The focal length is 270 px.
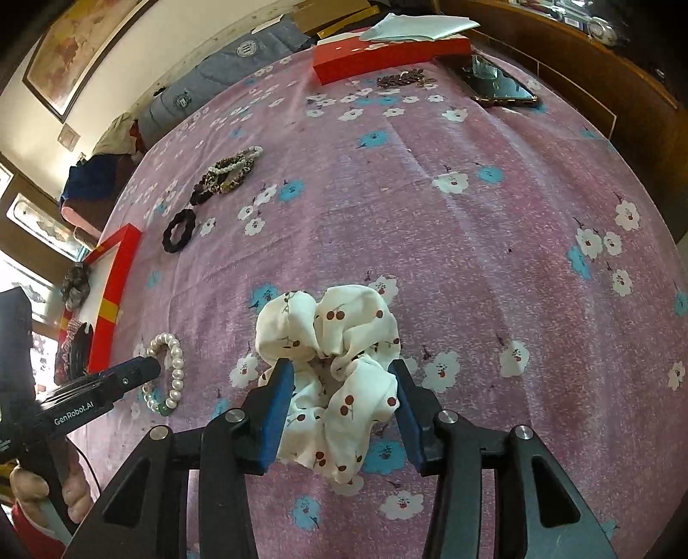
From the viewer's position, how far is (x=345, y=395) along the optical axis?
0.311 feet

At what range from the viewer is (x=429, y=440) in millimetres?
67

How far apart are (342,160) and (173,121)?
6.151ft

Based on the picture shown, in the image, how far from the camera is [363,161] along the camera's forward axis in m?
0.196

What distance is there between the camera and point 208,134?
14.52 inches

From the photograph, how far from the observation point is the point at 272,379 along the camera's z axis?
96mm

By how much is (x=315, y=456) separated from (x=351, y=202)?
161 millimetres

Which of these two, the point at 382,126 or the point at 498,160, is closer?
the point at 498,160

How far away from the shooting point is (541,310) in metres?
0.112

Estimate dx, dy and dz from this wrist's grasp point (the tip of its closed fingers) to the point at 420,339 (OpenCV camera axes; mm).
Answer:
(41, -14, 3)

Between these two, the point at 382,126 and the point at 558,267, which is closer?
the point at 558,267

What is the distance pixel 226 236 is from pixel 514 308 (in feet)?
0.750

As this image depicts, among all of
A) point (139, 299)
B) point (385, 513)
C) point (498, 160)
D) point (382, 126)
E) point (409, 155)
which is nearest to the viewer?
point (385, 513)

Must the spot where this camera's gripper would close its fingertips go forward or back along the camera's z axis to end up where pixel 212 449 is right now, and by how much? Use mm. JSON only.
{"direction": "back", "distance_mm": 72}

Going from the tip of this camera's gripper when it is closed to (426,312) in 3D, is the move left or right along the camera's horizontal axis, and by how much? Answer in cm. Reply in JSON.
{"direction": "right", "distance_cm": 4.5}

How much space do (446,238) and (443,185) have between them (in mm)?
44

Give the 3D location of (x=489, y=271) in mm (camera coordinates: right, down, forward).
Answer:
(84, -14, 131)

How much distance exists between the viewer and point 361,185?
18.6 centimetres

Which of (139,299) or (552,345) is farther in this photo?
(139,299)

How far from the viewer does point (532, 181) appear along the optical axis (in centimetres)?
13.8

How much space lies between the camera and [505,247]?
13.2 cm

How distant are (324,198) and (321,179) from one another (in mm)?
24

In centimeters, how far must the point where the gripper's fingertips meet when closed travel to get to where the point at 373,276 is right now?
5.8

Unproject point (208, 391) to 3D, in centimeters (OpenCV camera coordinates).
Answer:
(-9.5, 6.8, 16.5)

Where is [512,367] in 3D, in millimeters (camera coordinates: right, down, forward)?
(87, 36, 109)

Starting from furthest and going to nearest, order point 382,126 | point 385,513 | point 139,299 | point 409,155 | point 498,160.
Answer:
point 139,299
point 382,126
point 409,155
point 498,160
point 385,513

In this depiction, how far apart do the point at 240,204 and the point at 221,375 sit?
15.9 cm
